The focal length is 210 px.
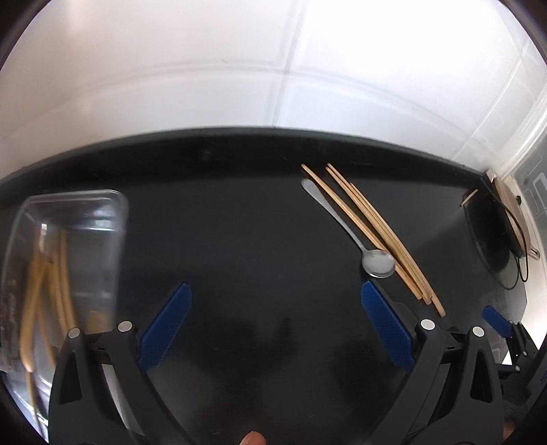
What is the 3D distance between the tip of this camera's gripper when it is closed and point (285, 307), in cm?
6.3

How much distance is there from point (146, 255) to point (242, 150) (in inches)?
6.50

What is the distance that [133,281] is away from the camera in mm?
162

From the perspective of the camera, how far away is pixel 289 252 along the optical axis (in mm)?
206

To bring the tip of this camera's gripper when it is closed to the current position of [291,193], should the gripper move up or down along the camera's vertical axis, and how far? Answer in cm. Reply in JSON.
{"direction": "up", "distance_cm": 7.2}

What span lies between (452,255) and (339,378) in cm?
27.0

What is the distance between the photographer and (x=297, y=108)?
0.746ft

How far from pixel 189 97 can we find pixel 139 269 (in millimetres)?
187

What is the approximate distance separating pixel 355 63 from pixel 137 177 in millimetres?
296

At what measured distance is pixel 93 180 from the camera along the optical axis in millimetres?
204

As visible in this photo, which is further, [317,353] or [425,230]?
[425,230]

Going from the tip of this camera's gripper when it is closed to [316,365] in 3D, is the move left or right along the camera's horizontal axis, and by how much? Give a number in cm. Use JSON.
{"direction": "right", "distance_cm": 3.9}

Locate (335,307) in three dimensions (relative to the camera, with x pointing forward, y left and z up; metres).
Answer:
(0.185, -0.060, -0.079)

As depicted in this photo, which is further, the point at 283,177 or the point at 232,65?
the point at 283,177

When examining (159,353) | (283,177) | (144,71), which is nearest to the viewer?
(159,353)

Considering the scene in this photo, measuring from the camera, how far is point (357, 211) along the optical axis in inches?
9.82

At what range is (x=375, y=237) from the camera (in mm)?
235

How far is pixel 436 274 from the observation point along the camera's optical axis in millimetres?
225

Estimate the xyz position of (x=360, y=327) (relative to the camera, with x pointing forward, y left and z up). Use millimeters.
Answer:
(178, -86, -100)

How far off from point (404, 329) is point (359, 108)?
267mm

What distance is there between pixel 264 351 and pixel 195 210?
0.503ft

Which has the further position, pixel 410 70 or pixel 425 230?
pixel 425 230

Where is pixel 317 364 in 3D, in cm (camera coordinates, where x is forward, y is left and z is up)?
(15.5, -3.9, -12.3)

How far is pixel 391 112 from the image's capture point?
0.782ft

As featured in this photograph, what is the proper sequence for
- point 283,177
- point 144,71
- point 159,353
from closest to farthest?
point 159,353, point 144,71, point 283,177

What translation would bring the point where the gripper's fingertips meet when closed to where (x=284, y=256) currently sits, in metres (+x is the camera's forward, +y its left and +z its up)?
(0.073, -0.011, 0.005)

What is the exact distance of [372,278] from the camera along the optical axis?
0.680ft
